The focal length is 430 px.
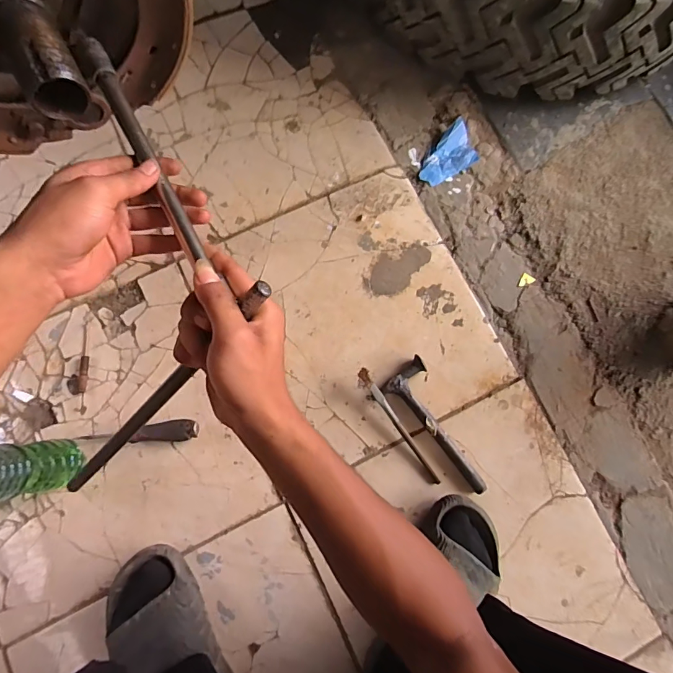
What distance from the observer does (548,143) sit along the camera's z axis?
0.708 m

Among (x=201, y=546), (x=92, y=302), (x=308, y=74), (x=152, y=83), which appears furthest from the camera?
(x=308, y=74)

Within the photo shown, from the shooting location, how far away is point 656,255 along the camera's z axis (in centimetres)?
66.9

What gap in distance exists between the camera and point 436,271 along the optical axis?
2.194ft

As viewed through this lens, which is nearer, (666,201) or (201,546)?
(201,546)

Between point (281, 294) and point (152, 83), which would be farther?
point (281, 294)

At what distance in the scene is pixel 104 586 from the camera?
589 millimetres

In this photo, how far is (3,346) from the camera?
0.288 m

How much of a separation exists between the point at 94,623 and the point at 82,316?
16.41 inches

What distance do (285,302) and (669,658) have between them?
28.89 inches

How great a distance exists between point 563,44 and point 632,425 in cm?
56.4

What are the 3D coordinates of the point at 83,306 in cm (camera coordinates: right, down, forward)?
(-37.9, -4.7, 66.2)

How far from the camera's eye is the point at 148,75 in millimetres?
410

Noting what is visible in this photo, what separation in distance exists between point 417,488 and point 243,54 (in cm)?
76.9

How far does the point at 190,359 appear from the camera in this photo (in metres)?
0.329

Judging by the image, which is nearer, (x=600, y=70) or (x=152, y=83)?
(x=152, y=83)

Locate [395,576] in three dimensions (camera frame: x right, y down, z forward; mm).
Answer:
(45, 178, 321)

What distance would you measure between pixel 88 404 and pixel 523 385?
0.639 metres

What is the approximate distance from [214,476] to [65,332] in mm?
308

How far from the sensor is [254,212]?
68.5cm

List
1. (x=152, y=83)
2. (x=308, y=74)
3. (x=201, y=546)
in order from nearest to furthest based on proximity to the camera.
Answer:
(x=152, y=83) < (x=201, y=546) < (x=308, y=74)

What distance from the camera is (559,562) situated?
59.7 centimetres

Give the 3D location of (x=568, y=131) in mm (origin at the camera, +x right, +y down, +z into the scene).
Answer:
(402, -355, 711)
